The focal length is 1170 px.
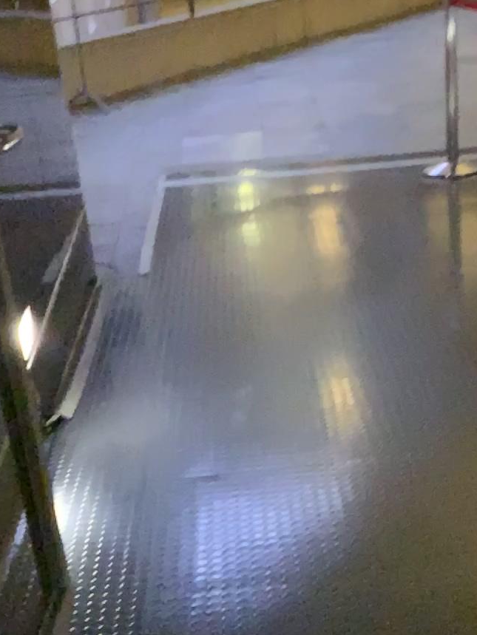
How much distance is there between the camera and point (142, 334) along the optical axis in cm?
431

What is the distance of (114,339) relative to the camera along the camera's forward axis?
431 centimetres

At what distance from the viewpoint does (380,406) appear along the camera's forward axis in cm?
356

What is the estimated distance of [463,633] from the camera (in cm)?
240

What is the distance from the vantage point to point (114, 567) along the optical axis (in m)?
2.80

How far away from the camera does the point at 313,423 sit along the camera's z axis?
3494mm

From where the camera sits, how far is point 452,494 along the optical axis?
2982 millimetres

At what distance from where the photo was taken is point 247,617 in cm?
254
